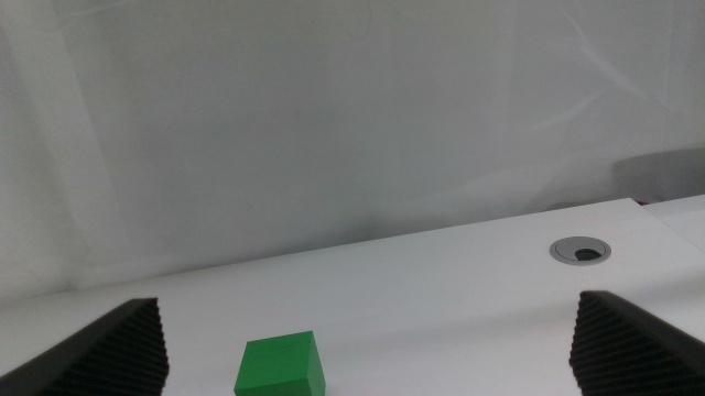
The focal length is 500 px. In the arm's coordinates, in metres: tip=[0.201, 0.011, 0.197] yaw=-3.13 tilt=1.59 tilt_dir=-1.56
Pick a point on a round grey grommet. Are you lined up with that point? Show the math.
Round grey grommet: at (582, 252)
Where the gripper would land if lowered vertically: below the image
Error right in the image ≈ 0.193 m
Error up in the image ≈ 0.353 m
Image right, in the arm's axes = (cos(yaw), sin(yaw)) = (cos(-3.13), sin(-3.13)) = (-1.000, -0.012)
Image up, in the arm's axes = (-sin(yaw), cos(yaw)) = (0.012, -1.000)
Move = error right · image right + error up · image up = 0.193 · (-1.000, -0.012) + 0.353 · (0.012, -1.000) = (-0.189, -0.355) m
New position = tip + move = (0.201, 0.011) + (-0.189, -0.355) = (0.012, -0.344) m
Length of the move = √((-0.189)² + (-0.355)²) = 0.402 m
Lined up (within 0.02 m)? 0.402 ≥ 0.02, so no
